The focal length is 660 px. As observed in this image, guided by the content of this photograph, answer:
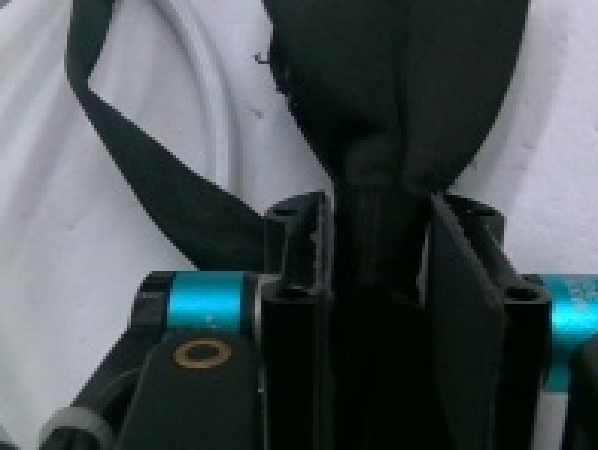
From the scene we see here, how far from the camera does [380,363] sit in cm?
8.9

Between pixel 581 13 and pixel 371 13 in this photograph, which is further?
pixel 581 13

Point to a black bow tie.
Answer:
[387, 50]

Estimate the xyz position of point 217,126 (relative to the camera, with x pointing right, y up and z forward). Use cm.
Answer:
(-1.6, 1.9, 12.6)

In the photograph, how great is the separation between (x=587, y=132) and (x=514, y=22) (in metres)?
0.024

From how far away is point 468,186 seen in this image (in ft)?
0.377

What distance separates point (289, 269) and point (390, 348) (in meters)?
0.020

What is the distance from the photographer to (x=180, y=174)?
4.54 inches

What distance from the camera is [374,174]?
0.094 metres

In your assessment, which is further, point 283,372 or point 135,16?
point 135,16

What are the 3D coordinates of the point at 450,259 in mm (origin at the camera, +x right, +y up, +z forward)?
(19, -4, 83)

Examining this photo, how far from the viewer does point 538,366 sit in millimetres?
69

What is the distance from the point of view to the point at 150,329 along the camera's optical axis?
79mm

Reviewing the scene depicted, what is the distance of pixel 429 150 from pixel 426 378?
0.032 metres

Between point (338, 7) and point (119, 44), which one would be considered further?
point (119, 44)

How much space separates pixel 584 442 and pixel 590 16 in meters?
0.082

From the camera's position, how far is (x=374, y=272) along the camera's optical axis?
9.2 centimetres

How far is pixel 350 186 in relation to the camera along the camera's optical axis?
0.312 ft
